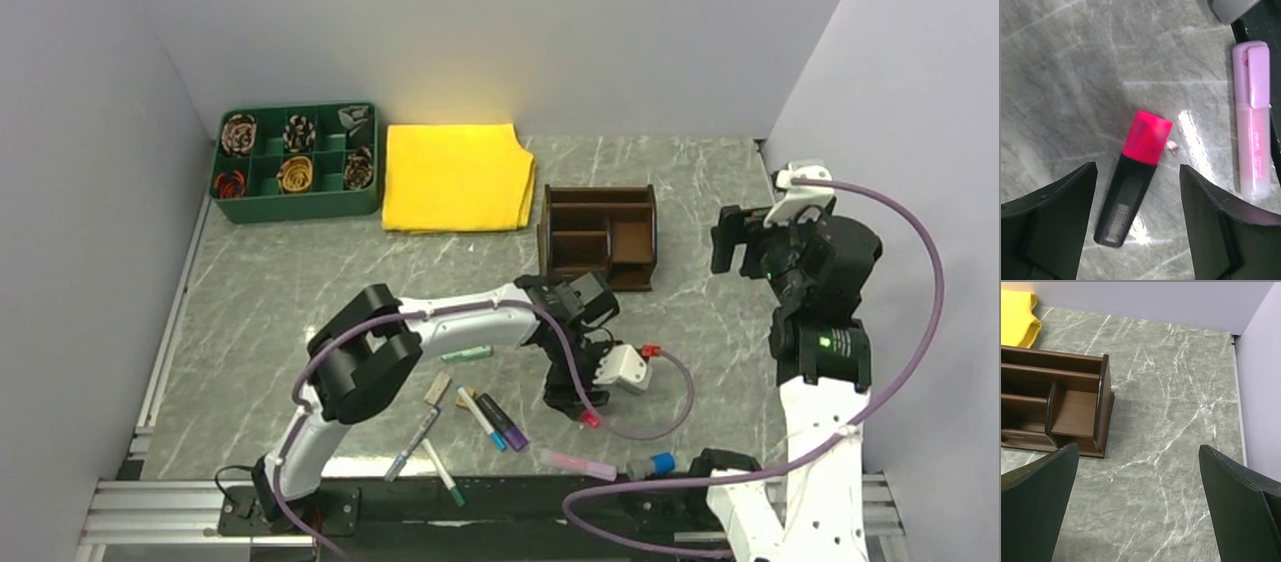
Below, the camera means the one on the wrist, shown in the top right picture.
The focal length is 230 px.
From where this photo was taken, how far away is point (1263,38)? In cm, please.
That's 16.3 cm.
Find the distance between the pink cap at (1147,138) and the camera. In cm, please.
It's roughly 15.4 cm from the lens.
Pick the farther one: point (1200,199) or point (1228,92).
Point (1228,92) is farther.
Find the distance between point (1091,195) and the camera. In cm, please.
Looks like 13.9 cm.
